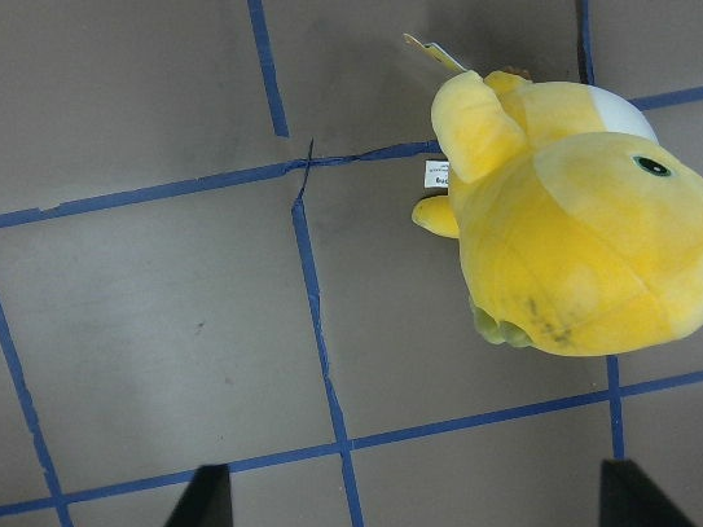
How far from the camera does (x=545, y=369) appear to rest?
0.50 metres

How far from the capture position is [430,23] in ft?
1.44

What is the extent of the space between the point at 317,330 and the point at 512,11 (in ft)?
0.93

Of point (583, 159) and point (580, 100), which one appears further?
point (580, 100)

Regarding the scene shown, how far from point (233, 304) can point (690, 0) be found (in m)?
0.42

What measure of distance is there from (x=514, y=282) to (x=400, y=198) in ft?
0.66

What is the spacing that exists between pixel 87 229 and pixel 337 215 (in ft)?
0.62

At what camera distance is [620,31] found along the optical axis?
44.6cm

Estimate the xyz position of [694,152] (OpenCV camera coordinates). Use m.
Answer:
(0.270, -0.088, 0.468)

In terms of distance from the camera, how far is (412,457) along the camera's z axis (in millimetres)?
514

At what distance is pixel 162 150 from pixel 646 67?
1.218ft

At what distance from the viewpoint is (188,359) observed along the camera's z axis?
0.48 meters

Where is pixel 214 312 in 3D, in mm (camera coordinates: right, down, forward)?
(-109, 39, 478)

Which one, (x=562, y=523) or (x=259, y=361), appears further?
(x=562, y=523)

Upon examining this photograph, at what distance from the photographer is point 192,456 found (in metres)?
0.50

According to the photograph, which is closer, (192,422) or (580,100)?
(580,100)

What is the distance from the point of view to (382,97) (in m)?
0.45

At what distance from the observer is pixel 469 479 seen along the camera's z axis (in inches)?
20.50

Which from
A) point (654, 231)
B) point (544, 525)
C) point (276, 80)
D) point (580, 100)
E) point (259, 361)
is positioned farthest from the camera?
point (544, 525)

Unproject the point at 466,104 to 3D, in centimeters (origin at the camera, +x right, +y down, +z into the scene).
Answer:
(6.3, -8.8, 32.9)

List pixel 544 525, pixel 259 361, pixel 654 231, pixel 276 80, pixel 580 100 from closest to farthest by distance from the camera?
pixel 654 231, pixel 580 100, pixel 276 80, pixel 259 361, pixel 544 525

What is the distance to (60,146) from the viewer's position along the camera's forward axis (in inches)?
17.53

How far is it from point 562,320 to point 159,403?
1.142 ft
